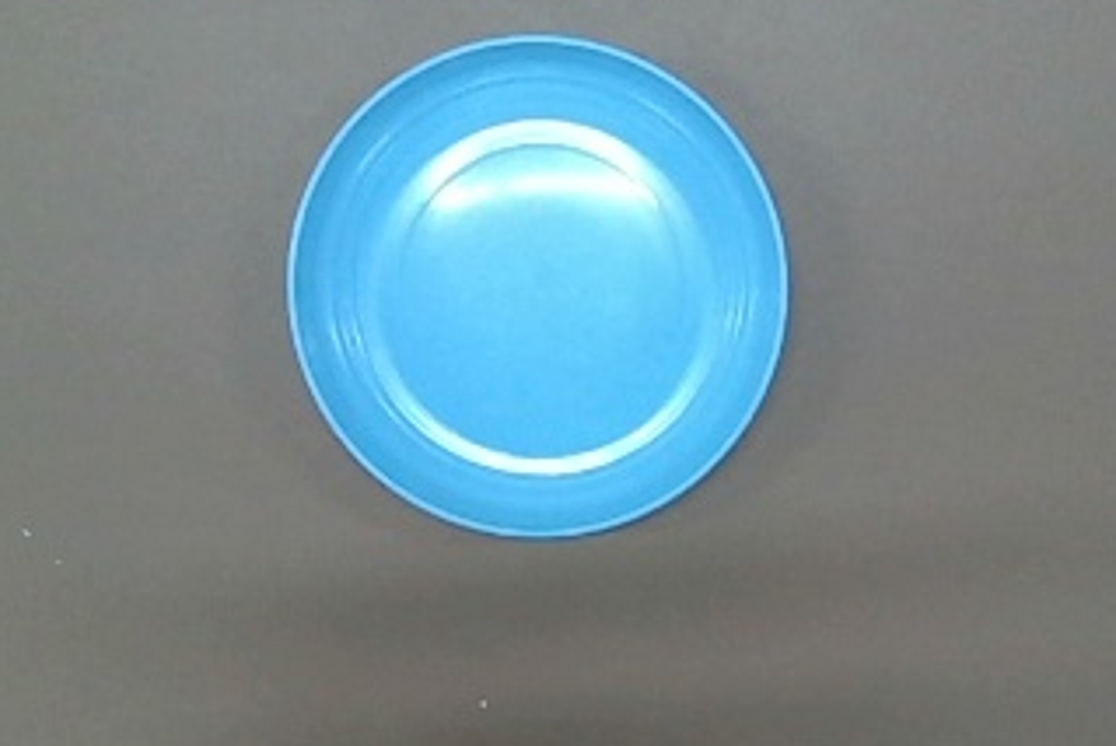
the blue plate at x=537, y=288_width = 20.0 cm
